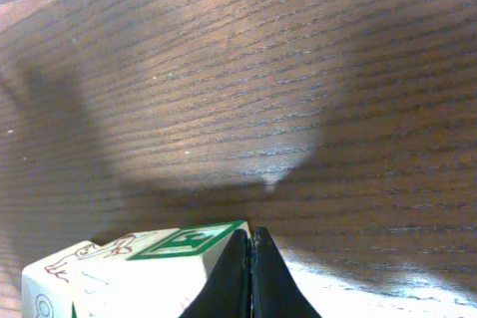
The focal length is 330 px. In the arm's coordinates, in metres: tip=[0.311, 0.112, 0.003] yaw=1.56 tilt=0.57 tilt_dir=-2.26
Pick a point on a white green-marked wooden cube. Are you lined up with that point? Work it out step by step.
White green-marked wooden cube: pixel (178, 244)
Where the gripper would land: (263, 239)
Gap right in the image: about -0.021 m
Gap up in the image: about 0.001 m
Image right, in the arm's axes = (cos(yaw), sin(yaw)) = (cos(1.56), sin(1.56)) = (0.011, 1.000)
Image up, in the arm's axes = (-sin(yaw), cos(yaw)) = (-1.000, 0.011)
Move = gap right * image right + gap up * image up = -0.021 * (0.011, 1.000) + 0.001 * (-1.000, 0.011) = (-0.001, -0.021) m
Goal = tip + move = (0.311, 0.112) + (-0.001, -0.021) = (0.310, 0.091) m
Length of the move = sqrt((-0.001)^2 + (-0.021)^2) = 0.021 m
Lined up (within 0.02 m)? 0.021 >= 0.02, so no
